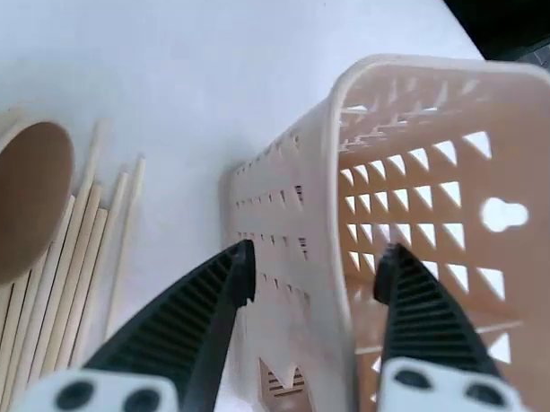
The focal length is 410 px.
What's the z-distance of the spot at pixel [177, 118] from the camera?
25.7 centimeters
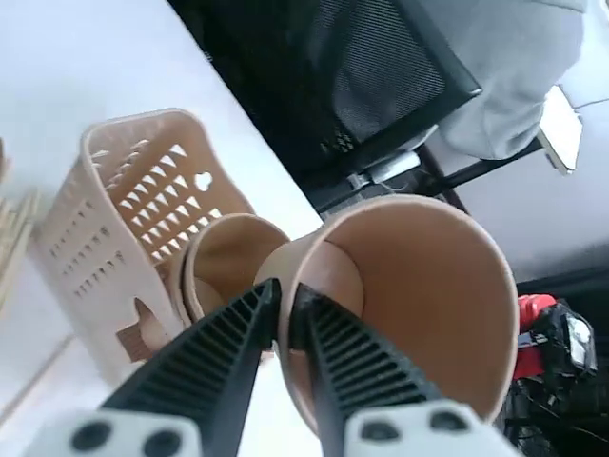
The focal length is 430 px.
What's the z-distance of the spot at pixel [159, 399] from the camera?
8.5 centimeters
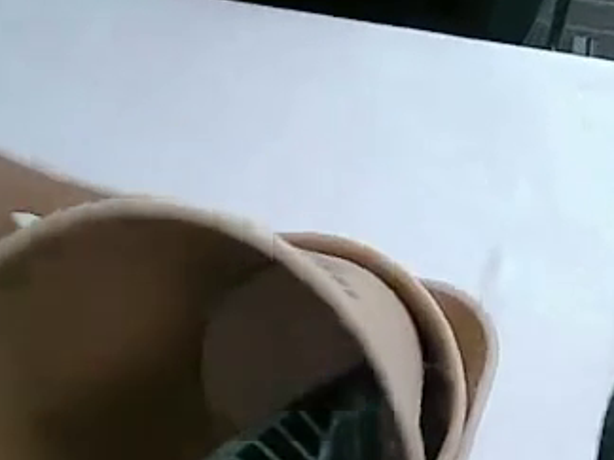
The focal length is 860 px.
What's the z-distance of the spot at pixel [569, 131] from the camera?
40.8 centimeters
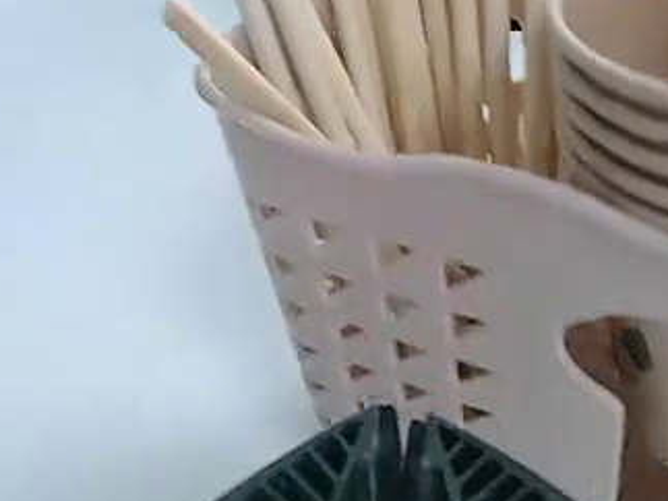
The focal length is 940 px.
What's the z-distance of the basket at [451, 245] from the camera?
18.5 centimeters
